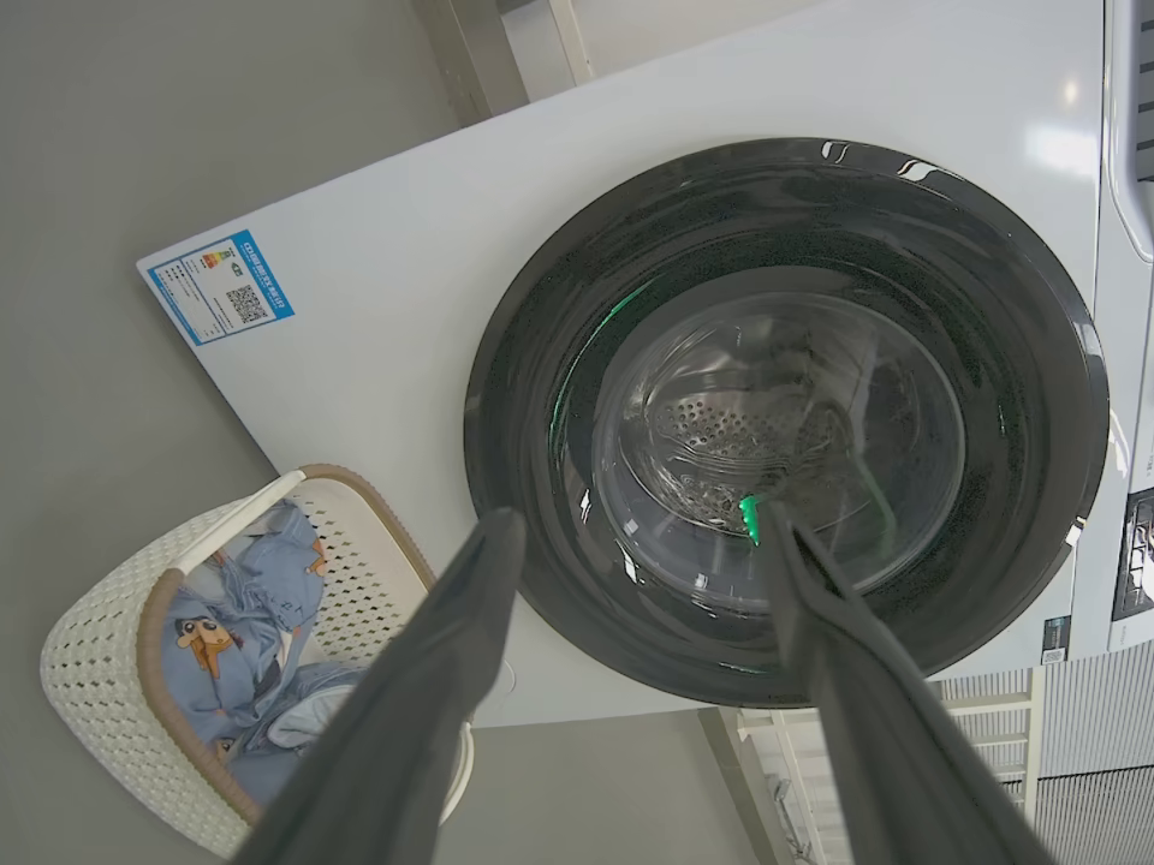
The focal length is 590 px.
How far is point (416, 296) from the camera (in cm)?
42.9
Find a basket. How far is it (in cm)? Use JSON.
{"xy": [100, 662], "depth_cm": 32.3}
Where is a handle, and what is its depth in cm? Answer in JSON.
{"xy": [281, 484], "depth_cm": 40.5}
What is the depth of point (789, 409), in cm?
49.6
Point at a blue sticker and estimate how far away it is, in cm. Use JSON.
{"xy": [218, 284], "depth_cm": 44.1}
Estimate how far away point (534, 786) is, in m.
0.864
